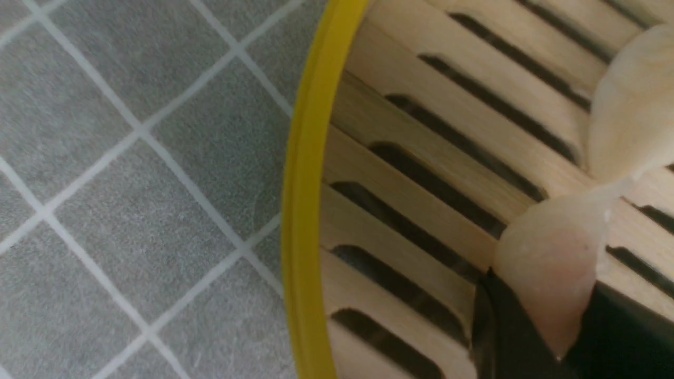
Q: Work out how far the surface at (540, 296) is from the camera's viewpoint. No need to be exact.
A: 4 inches
Q: Which of the surface at (438, 170) and the surface at (6, 77) is at the front, depth-wise?
A: the surface at (438, 170)
Q: i need the depth for the surface at (359, 198)
No need to be exact.
A: 5 inches
Q: How far is the surface at (440, 149) from where the picture was taken? No need to be exact.
A: 5 inches
Q: How far off is the surface at (540, 296) from the surface at (477, 236)? No need to be exact.
A: 1 inch
Q: Say the depth of the surface at (476, 187). No need to be exact.
A: 5 inches
